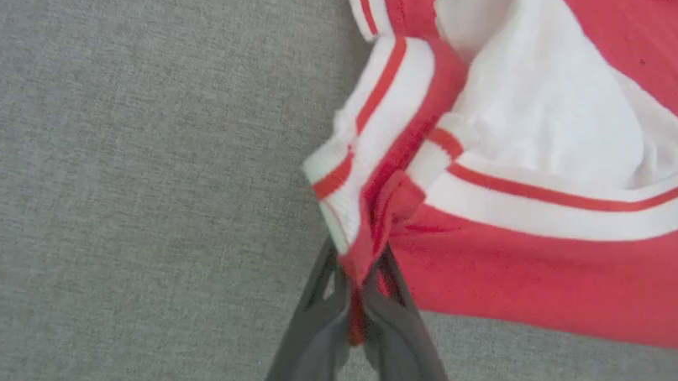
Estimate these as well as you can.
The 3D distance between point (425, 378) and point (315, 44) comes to 6.3 inches.
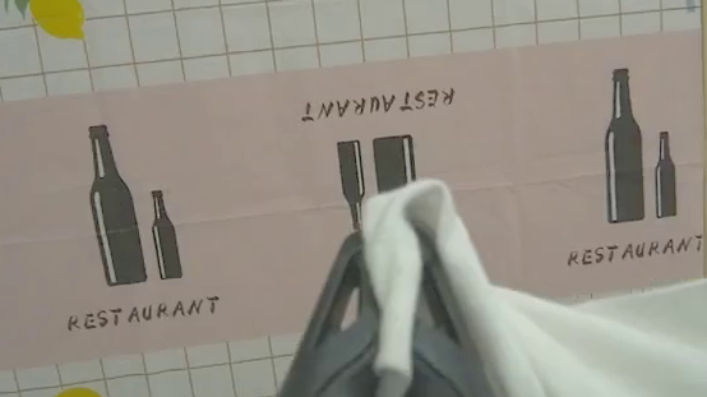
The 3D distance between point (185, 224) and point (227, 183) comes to 2.7 inches.
